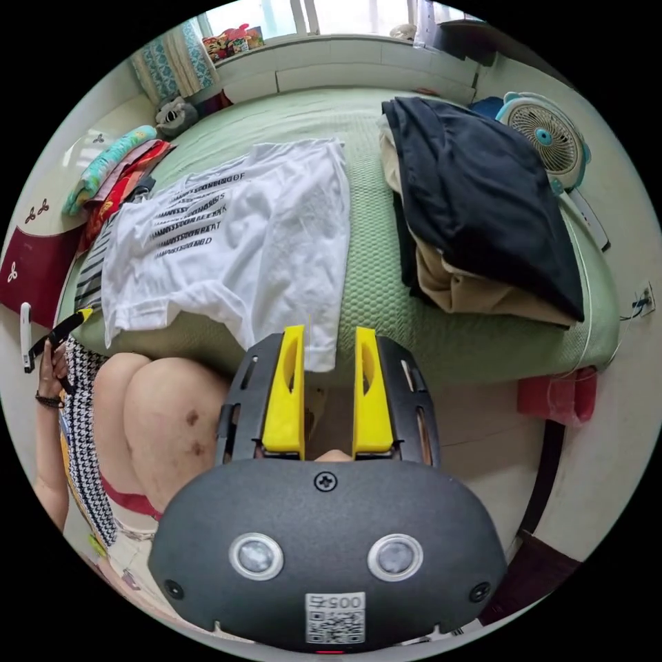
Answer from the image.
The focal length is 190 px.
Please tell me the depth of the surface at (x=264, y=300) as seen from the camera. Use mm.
It's about 211 millimeters away.
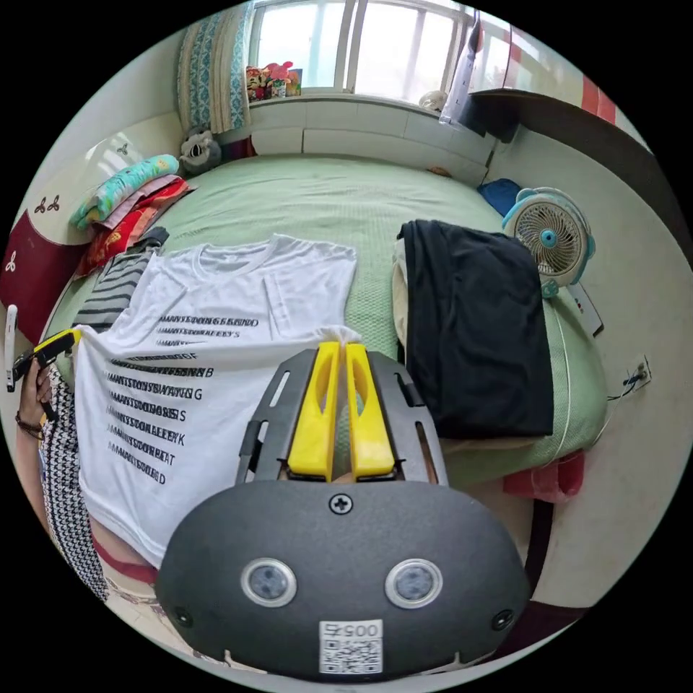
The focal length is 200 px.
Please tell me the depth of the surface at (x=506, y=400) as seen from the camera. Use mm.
It's about 183 millimeters away.
